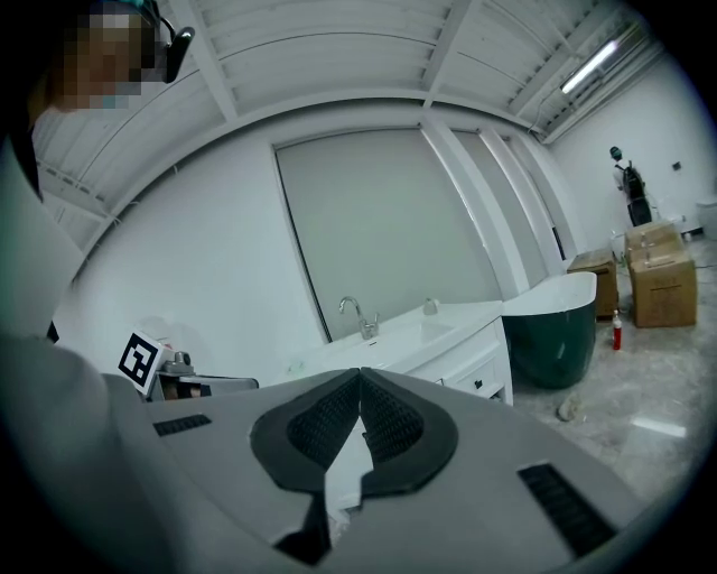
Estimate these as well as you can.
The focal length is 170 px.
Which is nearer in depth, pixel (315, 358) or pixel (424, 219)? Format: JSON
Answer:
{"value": "pixel (315, 358)"}
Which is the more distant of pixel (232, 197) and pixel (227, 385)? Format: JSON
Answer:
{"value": "pixel (232, 197)"}
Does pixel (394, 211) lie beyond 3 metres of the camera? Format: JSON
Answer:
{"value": false}
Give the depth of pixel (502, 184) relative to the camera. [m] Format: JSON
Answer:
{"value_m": 1.5}
